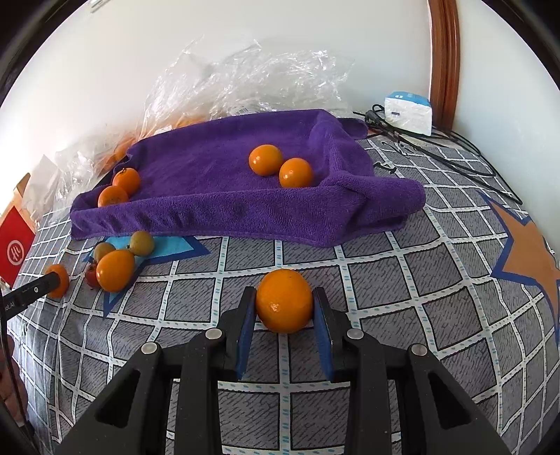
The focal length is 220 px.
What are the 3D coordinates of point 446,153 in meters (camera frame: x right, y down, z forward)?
(0.249, -0.130, 0.244)

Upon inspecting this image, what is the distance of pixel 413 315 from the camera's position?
0.349 feet

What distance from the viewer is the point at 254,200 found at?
145 millimetres

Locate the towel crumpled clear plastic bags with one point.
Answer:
(245, 84)

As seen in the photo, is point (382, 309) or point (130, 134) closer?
point (382, 309)

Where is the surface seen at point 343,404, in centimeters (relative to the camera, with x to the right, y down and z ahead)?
(3.0, 8.3, 8.2)

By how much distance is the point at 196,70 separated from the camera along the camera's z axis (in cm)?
30.2

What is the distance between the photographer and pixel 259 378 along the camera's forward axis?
9.7cm

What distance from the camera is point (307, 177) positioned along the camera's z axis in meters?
0.175

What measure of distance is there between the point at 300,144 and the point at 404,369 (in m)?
0.266

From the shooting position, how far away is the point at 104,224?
0.581 ft

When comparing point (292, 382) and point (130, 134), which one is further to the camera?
point (130, 134)

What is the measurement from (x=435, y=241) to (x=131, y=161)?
40.0 cm

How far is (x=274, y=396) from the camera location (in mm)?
90

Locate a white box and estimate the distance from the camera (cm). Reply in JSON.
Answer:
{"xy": [408, 112], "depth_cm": 27.7}

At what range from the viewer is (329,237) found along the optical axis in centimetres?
14.7

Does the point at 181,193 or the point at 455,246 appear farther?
the point at 181,193

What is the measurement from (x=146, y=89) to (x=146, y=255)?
0.452 meters

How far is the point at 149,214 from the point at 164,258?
4.1 centimetres
